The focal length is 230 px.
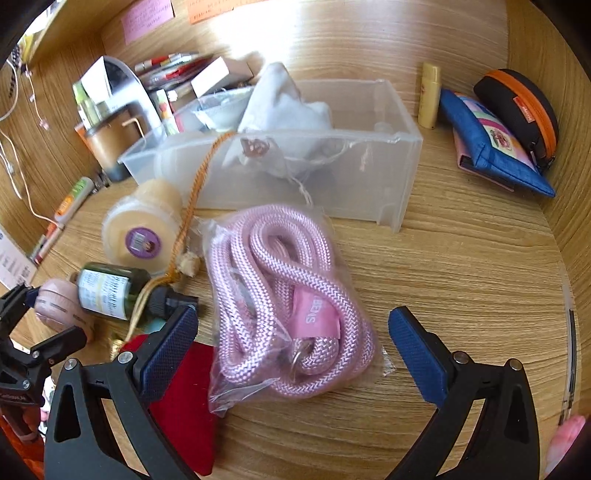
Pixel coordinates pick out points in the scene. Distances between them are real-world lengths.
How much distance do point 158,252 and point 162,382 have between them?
10.6cm

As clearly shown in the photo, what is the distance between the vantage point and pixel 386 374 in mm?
102

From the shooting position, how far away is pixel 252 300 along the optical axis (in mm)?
103

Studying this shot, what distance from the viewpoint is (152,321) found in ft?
0.414

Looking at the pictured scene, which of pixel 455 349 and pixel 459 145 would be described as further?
pixel 459 145

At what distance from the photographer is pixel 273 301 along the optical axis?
3.98 inches

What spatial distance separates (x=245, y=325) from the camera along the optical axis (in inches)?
3.74

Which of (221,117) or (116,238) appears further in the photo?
(221,117)

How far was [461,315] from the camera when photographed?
0.366 ft

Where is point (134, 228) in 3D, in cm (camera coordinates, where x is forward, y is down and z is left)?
(12.7, -1.2, 10.6)

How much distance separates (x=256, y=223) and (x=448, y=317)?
5.29 inches

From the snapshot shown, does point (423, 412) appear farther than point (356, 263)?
No

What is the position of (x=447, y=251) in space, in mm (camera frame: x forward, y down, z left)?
(142, 4, -116)

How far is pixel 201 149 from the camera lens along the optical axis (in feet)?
0.470

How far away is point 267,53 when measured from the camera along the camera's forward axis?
27.0 centimetres

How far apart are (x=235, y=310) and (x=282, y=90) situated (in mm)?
157

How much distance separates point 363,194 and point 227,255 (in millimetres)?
95

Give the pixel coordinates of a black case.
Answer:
(521, 107)

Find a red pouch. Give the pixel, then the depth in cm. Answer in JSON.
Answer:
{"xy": [184, 398], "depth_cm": 8.7}
